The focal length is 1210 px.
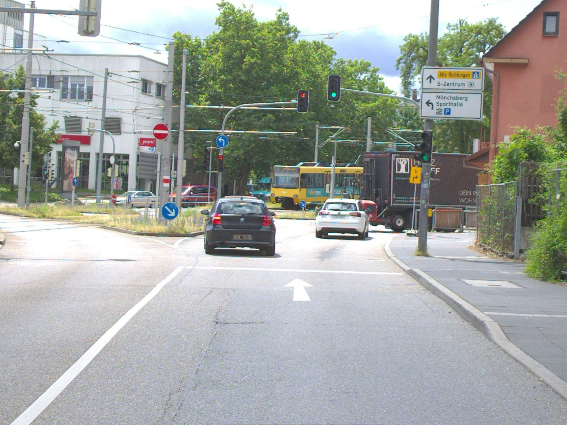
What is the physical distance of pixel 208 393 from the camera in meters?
9.20

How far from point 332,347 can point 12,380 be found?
3.49 m

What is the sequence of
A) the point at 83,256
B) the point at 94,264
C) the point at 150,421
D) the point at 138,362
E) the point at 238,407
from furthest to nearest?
the point at 83,256 > the point at 94,264 > the point at 138,362 > the point at 238,407 > the point at 150,421

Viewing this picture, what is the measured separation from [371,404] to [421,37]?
67.9 m

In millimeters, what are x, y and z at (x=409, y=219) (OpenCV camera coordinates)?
(5714, 318, 54884)

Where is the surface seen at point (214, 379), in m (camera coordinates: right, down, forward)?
(-0.56, 1.34, 9.80)

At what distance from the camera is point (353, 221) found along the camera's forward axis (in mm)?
43927

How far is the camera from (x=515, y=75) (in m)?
43.5

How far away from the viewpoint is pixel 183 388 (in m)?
9.35

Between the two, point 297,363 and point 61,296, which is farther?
point 61,296

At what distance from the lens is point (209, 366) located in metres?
10.6

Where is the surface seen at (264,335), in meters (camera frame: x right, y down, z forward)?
(-0.20, 1.28, 12.69)

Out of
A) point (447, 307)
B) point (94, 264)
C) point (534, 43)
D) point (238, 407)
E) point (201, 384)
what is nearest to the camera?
point (238, 407)

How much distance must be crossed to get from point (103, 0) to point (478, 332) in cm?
1828

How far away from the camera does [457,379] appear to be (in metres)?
10.2

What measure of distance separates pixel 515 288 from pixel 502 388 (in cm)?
976

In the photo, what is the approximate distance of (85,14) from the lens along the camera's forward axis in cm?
2913

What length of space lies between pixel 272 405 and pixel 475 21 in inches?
2715

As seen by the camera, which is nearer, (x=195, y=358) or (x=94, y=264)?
(x=195, y=358)

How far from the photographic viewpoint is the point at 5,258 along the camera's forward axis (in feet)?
83.9

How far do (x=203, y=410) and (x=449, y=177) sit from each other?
157 feet

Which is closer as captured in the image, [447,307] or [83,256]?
[447,307]

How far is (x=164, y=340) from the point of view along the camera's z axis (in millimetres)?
12070
